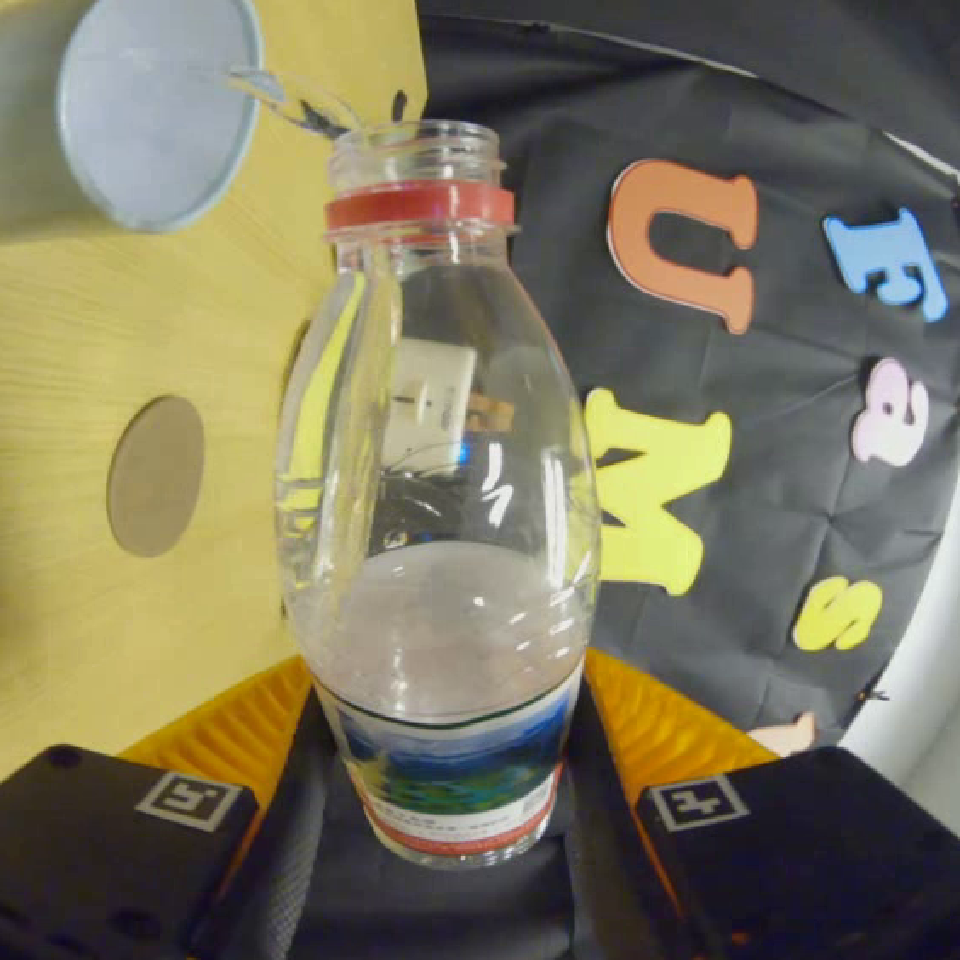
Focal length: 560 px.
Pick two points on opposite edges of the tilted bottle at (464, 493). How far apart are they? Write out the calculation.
Actual size ≈ 5.6 cm
Opposite edges: (276, 502), (594, 487)
Apparent size = √((594 − 276)² + (502 − 487)²) = 318 px
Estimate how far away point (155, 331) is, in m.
0.314
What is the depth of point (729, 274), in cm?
87.6
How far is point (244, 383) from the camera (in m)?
0.460
